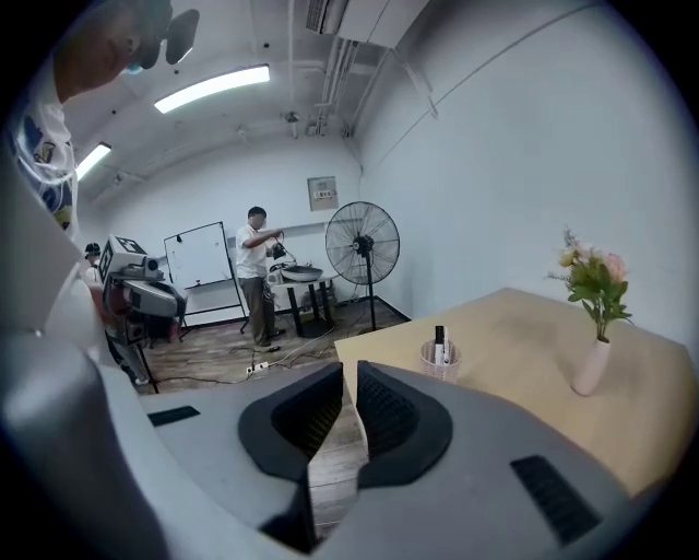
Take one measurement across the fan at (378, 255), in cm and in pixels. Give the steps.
Physical size ≈ 63.1 cm
Edges: (343, 277), (399, 243)
Size in pixels = sqrt((399 - 343)^2 + (277 - 243)^2) = 66 px
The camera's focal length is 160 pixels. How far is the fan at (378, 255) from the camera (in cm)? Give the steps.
Distance = focal length * physical size / size in pixels = 160 * 63.1 / 66 = 153.0 cm
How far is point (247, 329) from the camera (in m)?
2.29
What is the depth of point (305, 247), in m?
2.64
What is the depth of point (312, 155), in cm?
236.4
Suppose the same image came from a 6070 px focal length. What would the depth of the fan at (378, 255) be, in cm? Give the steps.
Distance = focal length * physical size / size in pixels = 6070 * 63.1 / 66 = 5803.3 cm
